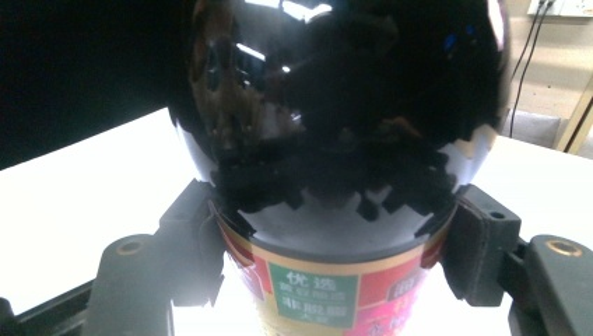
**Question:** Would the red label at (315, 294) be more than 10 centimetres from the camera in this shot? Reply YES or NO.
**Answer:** NO

